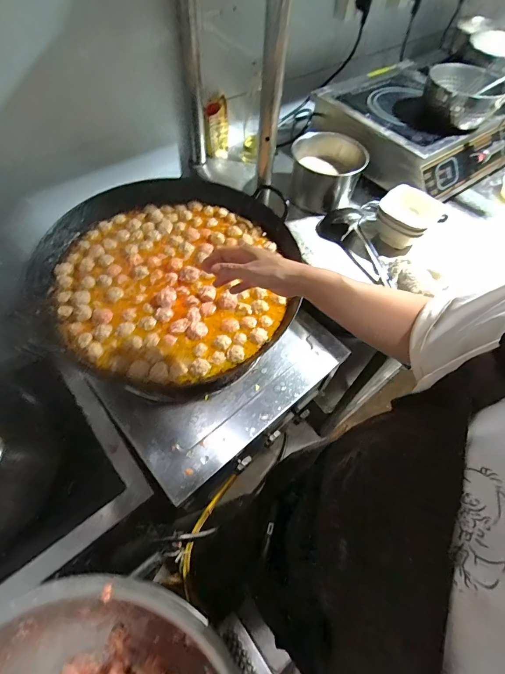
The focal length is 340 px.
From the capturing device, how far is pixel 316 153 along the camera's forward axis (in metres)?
0.83

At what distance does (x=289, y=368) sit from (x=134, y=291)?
345mm

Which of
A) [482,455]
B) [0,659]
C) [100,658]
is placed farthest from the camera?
[100,658]

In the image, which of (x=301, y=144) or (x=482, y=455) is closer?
(x=482, y=455)

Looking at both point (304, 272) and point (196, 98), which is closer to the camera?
point (304, 272)

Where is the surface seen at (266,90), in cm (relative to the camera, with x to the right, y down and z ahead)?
(2.5, -42.7, 59.0)

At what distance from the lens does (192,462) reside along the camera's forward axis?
61.3 centimetres

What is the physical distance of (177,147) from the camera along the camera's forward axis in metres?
0.87

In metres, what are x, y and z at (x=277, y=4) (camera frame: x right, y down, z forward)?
(0.038, -0.496, 0.508)

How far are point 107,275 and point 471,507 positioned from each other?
630 millimetres

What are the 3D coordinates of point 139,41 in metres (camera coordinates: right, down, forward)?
(-0.228, -0.595, 0.686)

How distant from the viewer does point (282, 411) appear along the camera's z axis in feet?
2.20

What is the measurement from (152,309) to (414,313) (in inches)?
16.43

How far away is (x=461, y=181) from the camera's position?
0.84 metres

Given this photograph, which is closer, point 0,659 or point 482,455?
point 482,455

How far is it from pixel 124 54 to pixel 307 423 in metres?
1.21

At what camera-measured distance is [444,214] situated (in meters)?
0.82

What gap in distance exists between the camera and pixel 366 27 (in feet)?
3.28

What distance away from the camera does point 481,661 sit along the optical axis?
0.545 feet

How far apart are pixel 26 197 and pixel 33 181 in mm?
40

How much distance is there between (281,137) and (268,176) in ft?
1.69

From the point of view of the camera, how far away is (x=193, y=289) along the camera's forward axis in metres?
0.63

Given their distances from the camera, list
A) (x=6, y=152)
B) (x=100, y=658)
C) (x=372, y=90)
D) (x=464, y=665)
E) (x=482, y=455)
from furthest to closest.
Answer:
(x=372, y=90)
(x=6, y=152)
(x=100, y=658)
(x=482, y=455)
(x=464, y=665)
